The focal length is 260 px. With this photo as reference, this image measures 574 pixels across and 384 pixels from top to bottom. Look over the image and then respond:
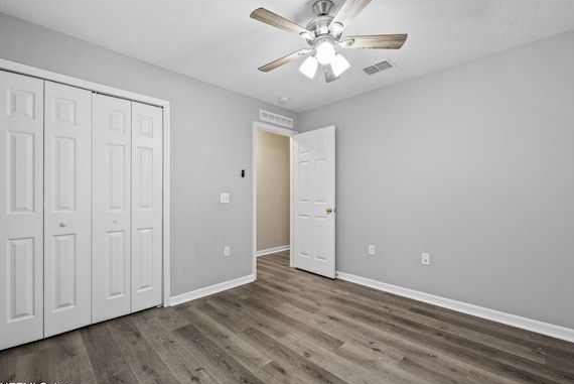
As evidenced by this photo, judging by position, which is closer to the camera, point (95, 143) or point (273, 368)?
point (273, 368)

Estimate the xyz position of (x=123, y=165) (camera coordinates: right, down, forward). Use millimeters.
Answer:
(-1593, -255, 2530)

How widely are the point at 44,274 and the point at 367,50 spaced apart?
134 inches

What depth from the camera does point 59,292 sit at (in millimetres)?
2179

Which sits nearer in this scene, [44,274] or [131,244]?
[44,274]

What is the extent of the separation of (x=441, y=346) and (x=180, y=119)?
3275mm

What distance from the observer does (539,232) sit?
238 centimetres

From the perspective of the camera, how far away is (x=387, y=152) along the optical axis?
334cm

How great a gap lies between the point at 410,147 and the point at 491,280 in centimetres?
158

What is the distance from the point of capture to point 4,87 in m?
1.96

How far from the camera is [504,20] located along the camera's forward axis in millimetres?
2093

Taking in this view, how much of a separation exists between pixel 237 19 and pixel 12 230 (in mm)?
2376

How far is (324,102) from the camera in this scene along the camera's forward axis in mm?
3895

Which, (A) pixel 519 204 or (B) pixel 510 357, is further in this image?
(A) pixel 519 204

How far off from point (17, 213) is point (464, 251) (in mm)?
4021

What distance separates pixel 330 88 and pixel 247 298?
9.09 feet

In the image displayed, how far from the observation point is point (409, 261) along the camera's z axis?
3.13m

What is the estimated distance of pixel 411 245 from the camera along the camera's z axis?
3.12 meters

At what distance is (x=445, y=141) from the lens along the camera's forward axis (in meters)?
2.89

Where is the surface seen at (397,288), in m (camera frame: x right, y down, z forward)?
(1.33, 1.17, 3.21)

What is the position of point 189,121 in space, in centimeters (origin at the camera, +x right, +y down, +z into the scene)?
(-112, -81, 302)
